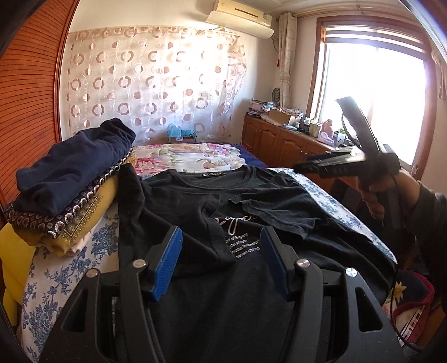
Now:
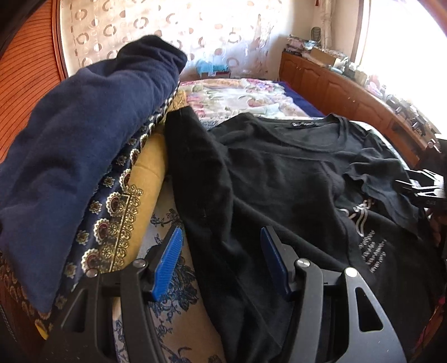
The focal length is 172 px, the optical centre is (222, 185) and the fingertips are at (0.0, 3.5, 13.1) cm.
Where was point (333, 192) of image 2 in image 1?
[203, 208]
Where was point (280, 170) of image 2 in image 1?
[178, 199]
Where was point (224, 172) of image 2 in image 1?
[141, 194]
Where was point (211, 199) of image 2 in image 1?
[132, 206]
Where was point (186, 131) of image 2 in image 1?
[126, 175]
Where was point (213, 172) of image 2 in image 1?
[135, 195]
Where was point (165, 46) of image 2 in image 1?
[123, 127]
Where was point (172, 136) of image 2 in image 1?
[121, 177]
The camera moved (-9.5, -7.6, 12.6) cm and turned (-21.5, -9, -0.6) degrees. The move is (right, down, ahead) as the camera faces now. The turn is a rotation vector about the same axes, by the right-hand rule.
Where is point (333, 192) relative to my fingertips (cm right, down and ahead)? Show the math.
In image 1: (203, 208)
Lens distortion: too large to triangulate
Estimated depth: about 14.6 cm
Right of the camera: about 11.1 cm
Down from the camera: about 0.6 cm
Offset = (right, down, depth) - fingertips = (11.1, 0.6, 14.6) - (0.0, 3.5, 13.1) = (11.1, -2.9, 1.5) cm
Between the fingers? no
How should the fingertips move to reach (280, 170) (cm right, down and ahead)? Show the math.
In image 1: (178, 199)
Lens distortion: small
Without the rotation = (178, 199) rotated by (21.5, 9, 0.6) degrees = (205, 133)
Disparity in x = 205 - 280 = -75 px
Pixels from centre = 205 - 222 = -17 px
Depth = (focal length * move right - pixels from centre * move ahead) / disparity = (172 * (-9.5) - (-17) * 12.6) / (-75) = (-1634 - (-214.2)) / (-75) = -1419.8 / (-75) = 18.9 cm
Right of the camera: about 6.6 cm
Down from the camera: about -1.8 cm
Offset = (right, down, depth) - fingertips = (6.6, -1.8, 18.9) - (0.0, 3.5, 13.1) = (6.6, -5.3, 5.8) cm
Between the fingers? no
